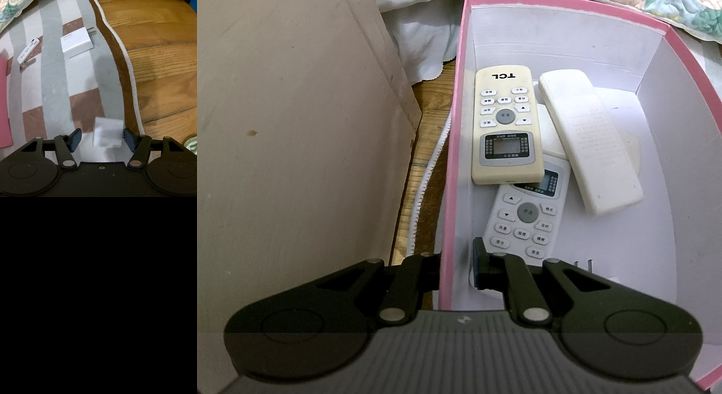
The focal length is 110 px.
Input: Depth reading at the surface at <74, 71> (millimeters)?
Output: Around 215 millimeters
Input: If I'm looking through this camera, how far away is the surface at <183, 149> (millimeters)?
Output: Around 59 millimeters
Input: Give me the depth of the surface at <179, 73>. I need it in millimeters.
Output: Around 174 millimeters
